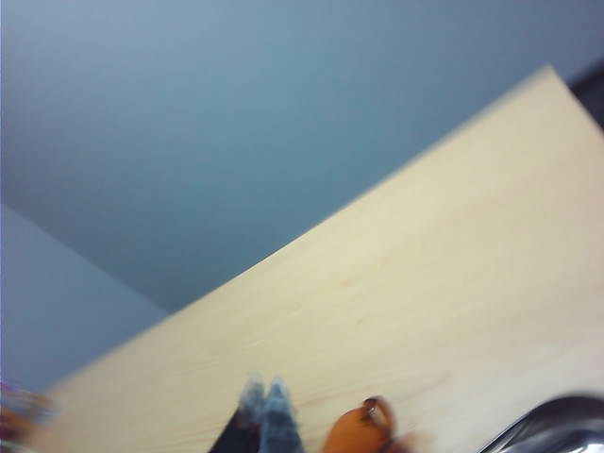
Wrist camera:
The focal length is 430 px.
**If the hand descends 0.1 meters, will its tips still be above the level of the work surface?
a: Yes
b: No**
a

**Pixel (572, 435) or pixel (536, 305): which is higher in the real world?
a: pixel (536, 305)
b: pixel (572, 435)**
b

